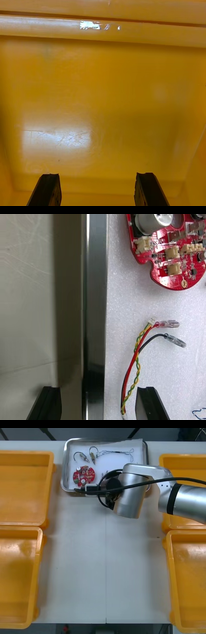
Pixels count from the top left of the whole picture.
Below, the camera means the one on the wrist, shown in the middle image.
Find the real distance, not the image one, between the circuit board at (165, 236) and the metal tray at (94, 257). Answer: Best guess: 6.8 cm.
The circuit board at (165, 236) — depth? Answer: Somewhere near 11.5 cm.
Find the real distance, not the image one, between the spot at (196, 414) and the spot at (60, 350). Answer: Close to 20.1 cm.
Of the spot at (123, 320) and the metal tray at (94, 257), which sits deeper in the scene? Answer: That would be the spot at (123, 320).
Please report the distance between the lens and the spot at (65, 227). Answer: Roughly 9.5 cm from the viewpoint.
